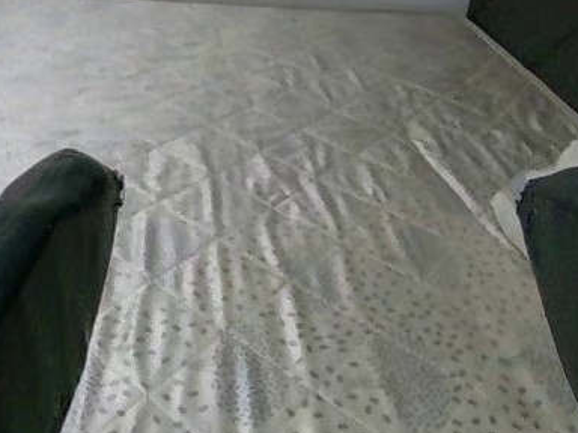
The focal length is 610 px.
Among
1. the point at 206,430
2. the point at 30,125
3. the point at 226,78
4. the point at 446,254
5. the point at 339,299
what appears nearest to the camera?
the point at 206,430

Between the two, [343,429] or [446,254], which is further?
[446,254]

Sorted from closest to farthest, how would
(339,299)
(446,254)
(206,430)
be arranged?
(206,430)
(339,299)
(446,254)

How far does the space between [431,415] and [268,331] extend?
0.162m

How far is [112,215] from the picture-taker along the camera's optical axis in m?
0.096

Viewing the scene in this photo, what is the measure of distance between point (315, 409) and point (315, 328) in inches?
3.51

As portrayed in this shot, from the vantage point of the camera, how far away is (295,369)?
1.852ft

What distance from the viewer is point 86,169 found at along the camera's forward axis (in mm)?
88

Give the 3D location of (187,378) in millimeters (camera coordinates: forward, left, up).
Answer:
(541, 88, -139)

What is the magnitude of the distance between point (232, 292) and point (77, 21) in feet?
2.502

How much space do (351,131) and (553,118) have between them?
0.380 metres

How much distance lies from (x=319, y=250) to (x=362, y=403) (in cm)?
19.8

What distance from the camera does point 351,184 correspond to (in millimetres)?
810

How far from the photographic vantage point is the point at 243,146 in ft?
2.788

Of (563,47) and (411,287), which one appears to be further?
(563,47)

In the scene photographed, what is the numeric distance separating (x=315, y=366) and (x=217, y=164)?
336 mm

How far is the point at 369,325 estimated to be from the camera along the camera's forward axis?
0.617m

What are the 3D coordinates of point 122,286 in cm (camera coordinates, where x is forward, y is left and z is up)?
(61.5, 16.6, -6.9)

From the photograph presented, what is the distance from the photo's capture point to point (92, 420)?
49.9cm

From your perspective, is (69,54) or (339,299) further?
(69,54)

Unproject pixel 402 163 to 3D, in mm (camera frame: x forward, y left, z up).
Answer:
(868, -162, 77)

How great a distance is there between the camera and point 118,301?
1.963 feet

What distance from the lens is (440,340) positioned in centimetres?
61.4
